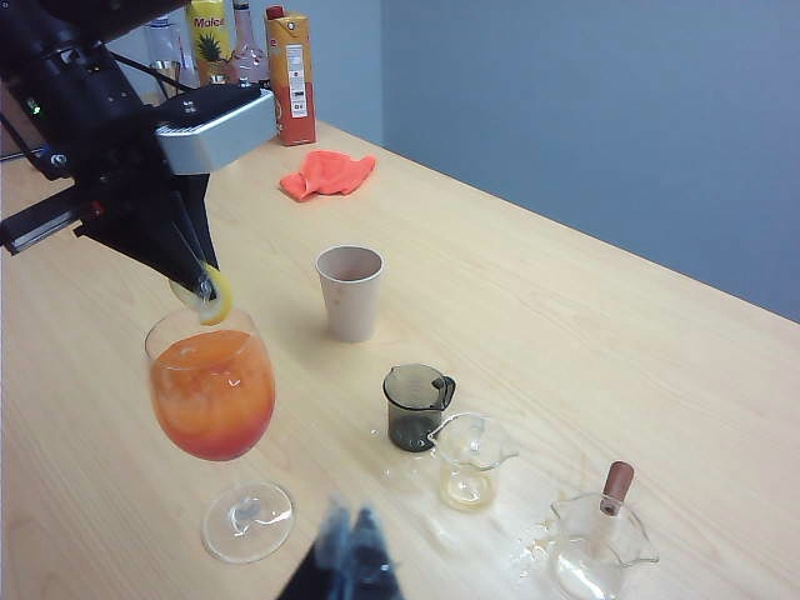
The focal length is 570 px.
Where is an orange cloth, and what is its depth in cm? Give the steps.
Pixel: (329, 174)
Opposite edges: (280, 179), (375, 165)
Span in pixels = √((375 - 280)² + (179 - 165)²) = 96 px
Actual span ≈ 17.5 cm
Depth = focal length × actual span / span in pixels = 570 × 17.5 / 96 = 103.9 cm
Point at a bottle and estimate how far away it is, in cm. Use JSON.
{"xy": [208, 38], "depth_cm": 111.5}
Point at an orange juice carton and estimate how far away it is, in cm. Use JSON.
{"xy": [291, 75], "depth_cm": 107.4}
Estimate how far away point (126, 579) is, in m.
0.432
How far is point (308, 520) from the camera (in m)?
0.474
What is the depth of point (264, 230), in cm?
86.8
